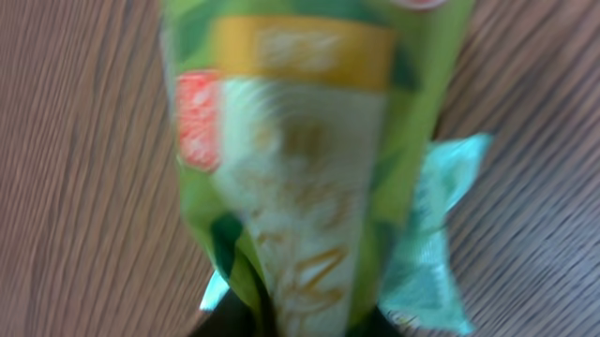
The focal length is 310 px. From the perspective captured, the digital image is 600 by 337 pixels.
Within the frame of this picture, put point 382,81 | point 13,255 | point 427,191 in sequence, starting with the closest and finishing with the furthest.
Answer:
point 382,81 → point 427,191 → point 13,255

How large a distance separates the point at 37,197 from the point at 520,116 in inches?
11.05

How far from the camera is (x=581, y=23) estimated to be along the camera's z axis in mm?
108

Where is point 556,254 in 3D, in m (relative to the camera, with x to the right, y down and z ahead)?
(0.105, 0.035, 0.122)

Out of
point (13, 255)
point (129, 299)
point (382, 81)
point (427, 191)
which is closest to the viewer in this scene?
point (382, 81)

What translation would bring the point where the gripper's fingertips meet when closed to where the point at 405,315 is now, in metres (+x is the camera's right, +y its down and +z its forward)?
(0.048, 0.031, 0.039)

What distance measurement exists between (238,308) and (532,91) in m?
0.129

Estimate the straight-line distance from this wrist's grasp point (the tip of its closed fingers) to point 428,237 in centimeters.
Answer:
6.4

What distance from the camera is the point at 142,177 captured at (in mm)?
176

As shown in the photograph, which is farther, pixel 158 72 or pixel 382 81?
pixel 158 72

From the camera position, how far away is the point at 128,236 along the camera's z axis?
18.6 centimetres

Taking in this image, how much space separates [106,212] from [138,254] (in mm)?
33

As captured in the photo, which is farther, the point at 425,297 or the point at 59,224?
the point at 59,224

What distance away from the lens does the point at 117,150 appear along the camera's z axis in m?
0.178

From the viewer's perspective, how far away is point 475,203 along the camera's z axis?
127mm

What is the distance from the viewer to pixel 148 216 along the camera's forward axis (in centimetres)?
17.9

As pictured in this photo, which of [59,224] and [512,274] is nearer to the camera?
[512,274]

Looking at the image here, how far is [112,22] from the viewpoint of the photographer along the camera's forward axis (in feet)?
0.541

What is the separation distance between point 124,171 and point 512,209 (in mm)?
199

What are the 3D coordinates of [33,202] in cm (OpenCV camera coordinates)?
(-18.2, 2.5, 20.7)

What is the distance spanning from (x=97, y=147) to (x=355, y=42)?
0.167 metres

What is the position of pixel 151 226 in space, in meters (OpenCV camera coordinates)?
(-0.087, 0.035, 0.180)

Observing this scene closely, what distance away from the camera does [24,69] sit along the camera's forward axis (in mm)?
189

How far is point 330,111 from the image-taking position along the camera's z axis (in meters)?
0.094

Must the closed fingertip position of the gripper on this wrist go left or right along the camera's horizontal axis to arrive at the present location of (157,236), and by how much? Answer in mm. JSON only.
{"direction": "left", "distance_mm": 83}

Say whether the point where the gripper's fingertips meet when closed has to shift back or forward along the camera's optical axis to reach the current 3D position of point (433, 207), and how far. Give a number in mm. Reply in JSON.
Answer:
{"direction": "forward", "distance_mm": 30}

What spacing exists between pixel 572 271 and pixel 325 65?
0.128 meters
